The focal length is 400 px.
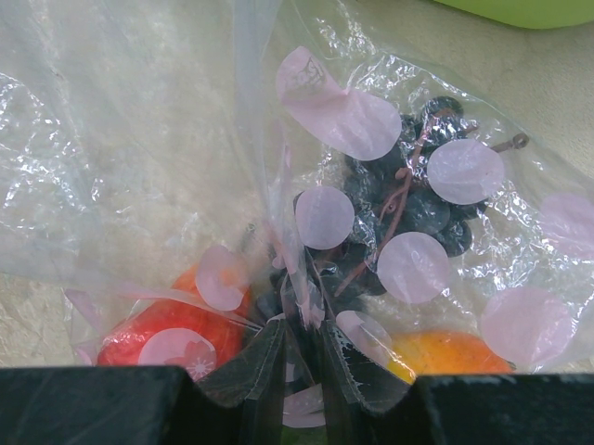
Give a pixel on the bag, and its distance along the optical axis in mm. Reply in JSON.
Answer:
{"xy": [94, 139], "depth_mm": 207}

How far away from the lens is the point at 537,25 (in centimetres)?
19.3

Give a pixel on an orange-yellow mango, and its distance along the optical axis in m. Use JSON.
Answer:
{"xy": [445, 352], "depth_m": 0.133}

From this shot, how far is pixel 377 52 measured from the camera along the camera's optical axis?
0.198 meters

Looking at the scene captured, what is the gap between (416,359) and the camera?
0.134m

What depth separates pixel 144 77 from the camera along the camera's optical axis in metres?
0.210

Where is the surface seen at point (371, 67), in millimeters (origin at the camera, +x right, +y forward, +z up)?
(35, 190, 74)

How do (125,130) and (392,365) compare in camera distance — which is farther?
(125,130)

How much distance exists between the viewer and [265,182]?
199mm

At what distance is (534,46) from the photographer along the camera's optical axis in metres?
0.204

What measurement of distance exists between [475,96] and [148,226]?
178 millimetres

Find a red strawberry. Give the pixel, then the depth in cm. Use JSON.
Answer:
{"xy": [158, 334], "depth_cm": 15.1}

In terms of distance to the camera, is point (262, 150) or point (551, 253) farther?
point (262, 150)

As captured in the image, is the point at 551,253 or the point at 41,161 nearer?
the point at 551,253

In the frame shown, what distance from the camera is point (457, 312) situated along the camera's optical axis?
0.140m

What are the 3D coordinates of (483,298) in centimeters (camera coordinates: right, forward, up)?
(6.4, 13.6, -2.6)

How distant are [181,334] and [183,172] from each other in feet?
0.287

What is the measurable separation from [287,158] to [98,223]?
100 millimetres

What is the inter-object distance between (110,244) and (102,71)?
0.089 metres

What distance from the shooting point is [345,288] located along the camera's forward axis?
0.153m
